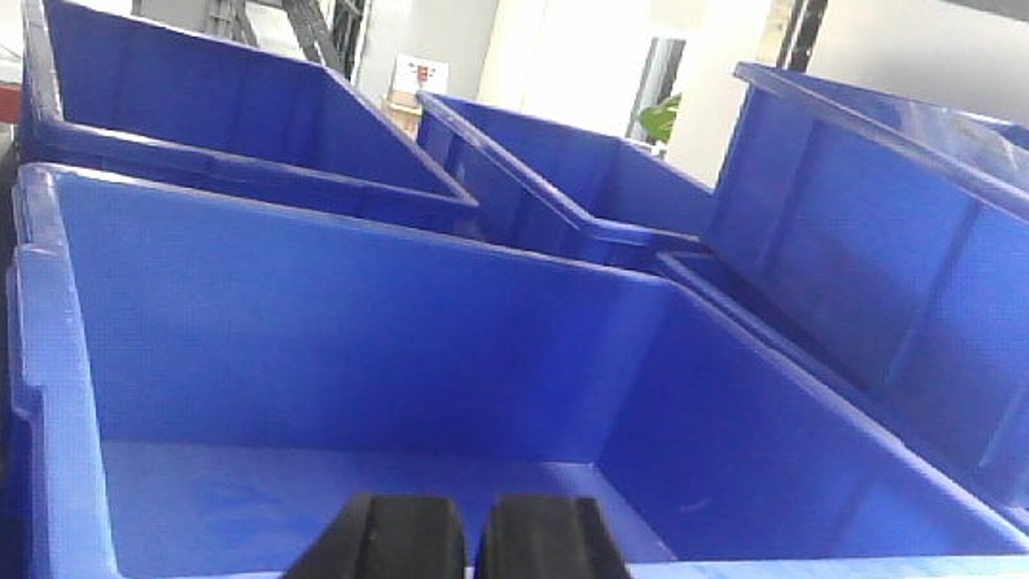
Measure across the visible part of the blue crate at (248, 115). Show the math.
Real size: about 34.9 cm
Endpoints: (26, 77), (411, 143)
Apparent size = sqrt((411 - 26)^2 + (143 - 77)^2) = 391 px
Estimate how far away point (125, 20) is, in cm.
102.7
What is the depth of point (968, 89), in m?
1.139
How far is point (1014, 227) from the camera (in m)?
0.615
